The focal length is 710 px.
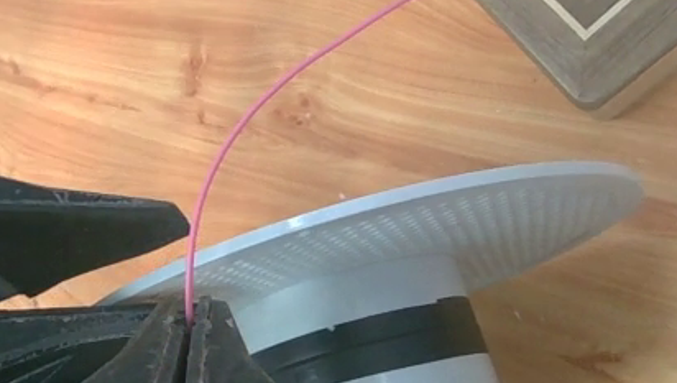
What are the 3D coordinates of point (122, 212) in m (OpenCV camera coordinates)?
(-0.060, 0.006, 0.191)

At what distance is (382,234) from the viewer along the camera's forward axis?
7.32 inches

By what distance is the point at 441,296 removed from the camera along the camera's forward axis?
0.21m

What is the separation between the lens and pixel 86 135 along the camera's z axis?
499mm

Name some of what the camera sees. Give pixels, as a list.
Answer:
- thin pink cable [316,56]

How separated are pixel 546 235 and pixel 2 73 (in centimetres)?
50.4

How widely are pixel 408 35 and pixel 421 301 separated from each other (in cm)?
19.5

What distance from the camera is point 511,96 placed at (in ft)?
1.11

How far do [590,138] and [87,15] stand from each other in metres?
0.37

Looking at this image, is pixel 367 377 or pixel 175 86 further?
pixel 175 86

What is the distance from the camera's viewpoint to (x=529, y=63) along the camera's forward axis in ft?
1.11

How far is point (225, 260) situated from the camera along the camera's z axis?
17.0 centimetres

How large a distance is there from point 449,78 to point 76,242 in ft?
0.71

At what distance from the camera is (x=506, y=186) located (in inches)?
7.16

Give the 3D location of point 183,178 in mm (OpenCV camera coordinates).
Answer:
(-99, -9, 442)

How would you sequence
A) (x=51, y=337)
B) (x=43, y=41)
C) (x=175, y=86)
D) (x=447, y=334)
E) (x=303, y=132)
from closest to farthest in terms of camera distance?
1. (x=51, y=337)
2. (x=447, y=334)
3. (x=303, y=132)
4. (x=175, y=86)
5. (x=43, y=41)

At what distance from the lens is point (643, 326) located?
300 mm

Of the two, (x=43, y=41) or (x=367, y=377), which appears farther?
(x=43, y=41)
